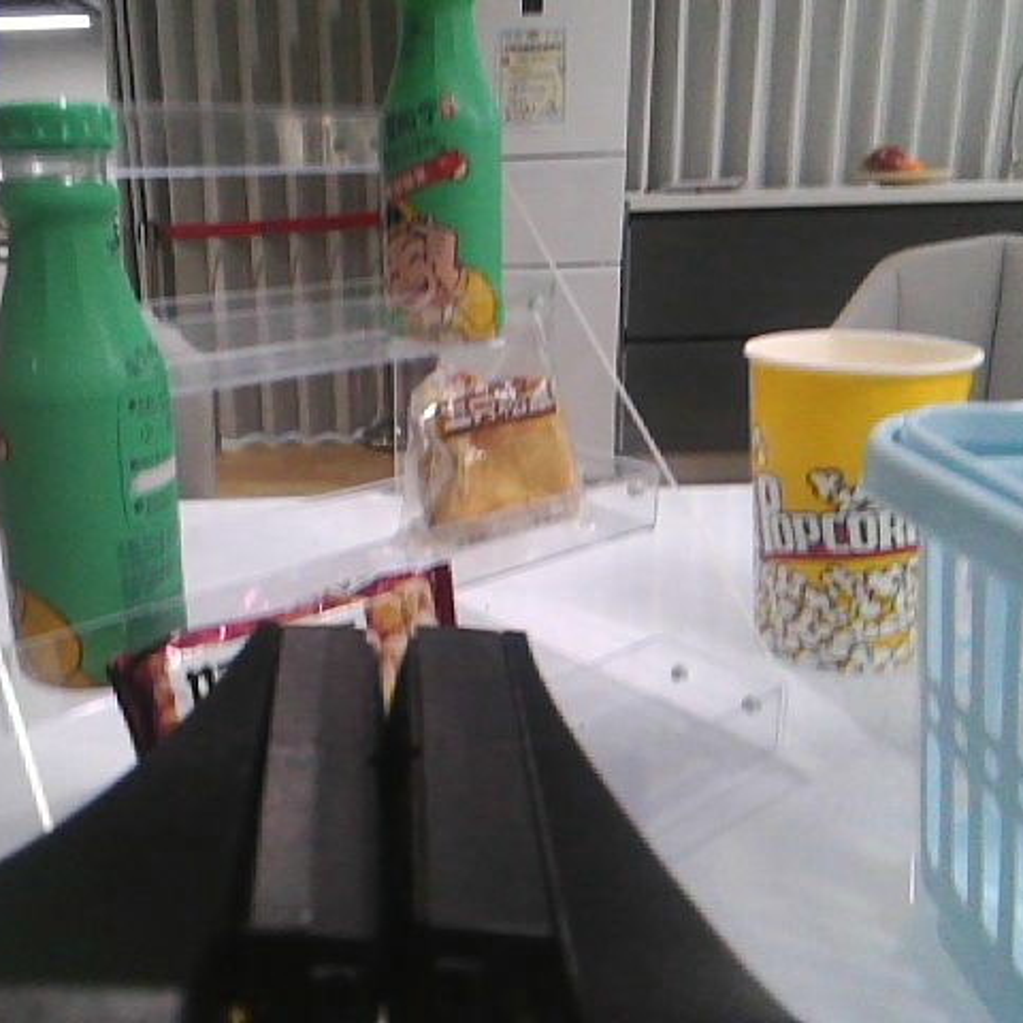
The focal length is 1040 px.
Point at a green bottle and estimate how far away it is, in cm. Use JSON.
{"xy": [75, 378], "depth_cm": 36.0}
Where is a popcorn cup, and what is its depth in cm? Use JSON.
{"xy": [832, 548], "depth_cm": 57.3}
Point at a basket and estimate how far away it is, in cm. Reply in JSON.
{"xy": [979, 474], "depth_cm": 31.7}
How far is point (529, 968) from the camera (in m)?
0.07
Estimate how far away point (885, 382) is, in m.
0.54
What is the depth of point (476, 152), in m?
0.51
